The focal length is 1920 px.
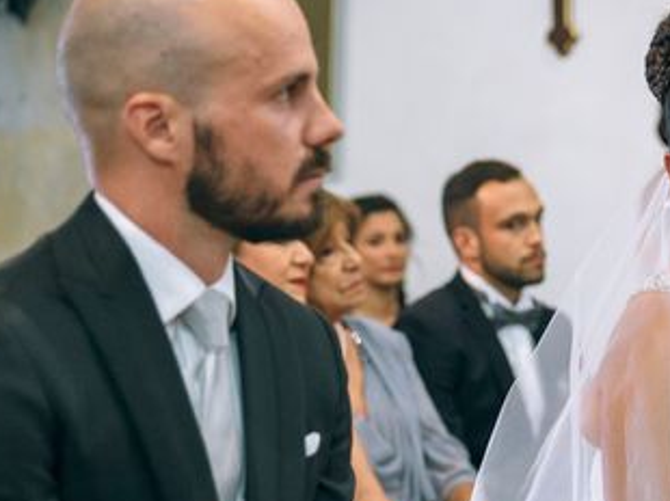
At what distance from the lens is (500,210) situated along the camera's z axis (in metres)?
6.95

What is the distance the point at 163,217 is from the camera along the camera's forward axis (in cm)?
220

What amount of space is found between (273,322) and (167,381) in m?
0.24

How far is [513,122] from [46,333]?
20.8ft

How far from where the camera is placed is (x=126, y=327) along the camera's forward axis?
7.03 ft

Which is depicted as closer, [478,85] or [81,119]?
[81,119]

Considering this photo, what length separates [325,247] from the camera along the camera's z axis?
17.9 ft

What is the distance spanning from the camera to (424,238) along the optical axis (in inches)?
337

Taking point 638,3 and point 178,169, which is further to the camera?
point 638,3

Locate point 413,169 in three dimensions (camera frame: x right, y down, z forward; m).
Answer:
(0.35, -0.36, 8.62)

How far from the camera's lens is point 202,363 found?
225cm

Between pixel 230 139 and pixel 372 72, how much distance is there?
6654 mm

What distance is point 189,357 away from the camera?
2.23m

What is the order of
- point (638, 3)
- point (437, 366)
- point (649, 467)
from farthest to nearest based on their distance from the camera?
point (638, 3), point (437, 366), point (649, 467)

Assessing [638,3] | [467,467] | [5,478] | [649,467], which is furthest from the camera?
[638,3]

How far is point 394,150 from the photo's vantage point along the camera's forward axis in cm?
867

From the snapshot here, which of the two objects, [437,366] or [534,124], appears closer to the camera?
[437,366]

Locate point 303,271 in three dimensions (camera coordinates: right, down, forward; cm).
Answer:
(-8, 5, 493)

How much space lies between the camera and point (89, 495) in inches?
81.8

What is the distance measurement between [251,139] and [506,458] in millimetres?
1506

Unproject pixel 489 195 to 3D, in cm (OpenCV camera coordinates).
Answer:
(56, -20, 697)

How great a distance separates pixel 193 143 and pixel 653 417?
4.03ft

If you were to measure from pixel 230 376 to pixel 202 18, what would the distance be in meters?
0.42
